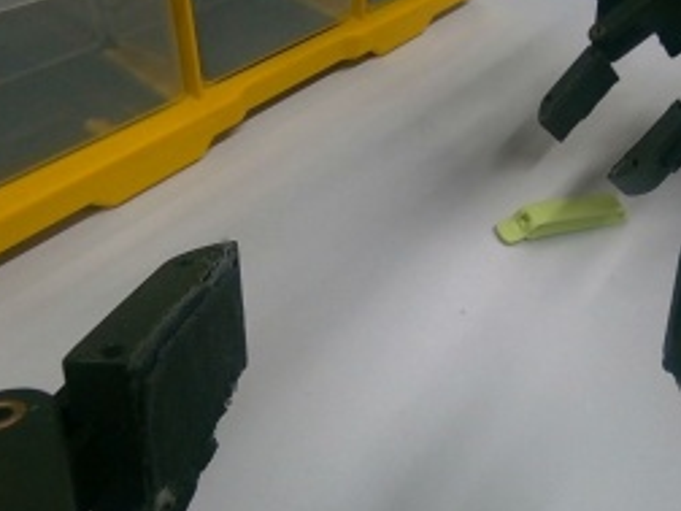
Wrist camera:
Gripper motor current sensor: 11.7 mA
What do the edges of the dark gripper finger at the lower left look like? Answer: They look rough and worn, with jagged, chipped spots.
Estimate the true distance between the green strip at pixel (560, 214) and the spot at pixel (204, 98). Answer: Roughly 176 mm in a straight line.
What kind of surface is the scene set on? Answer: A smooth white tabletop
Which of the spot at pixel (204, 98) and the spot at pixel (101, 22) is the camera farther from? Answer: the spot at pixel (204, 98)
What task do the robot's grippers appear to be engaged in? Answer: They seem to be reaching to pick up a small light green object.
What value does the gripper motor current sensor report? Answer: 11.7 mA
